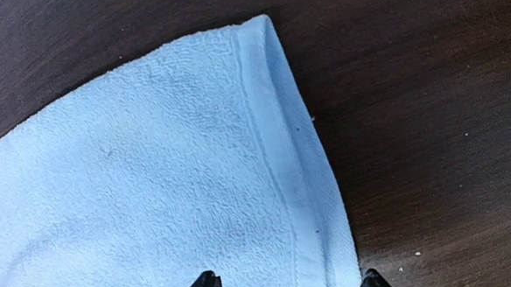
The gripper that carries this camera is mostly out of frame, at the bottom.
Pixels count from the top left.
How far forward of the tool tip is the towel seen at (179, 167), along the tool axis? Looking down the gripper's axis, the fingertips are behind the towel seen at (179, 167) by 5.7 centimetres.
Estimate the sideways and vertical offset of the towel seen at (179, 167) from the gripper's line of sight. Depth aside, aligning with the towel seen at (179, 167) needs a move of 5.3 centimetres to the left and 1.3 centimetres up.
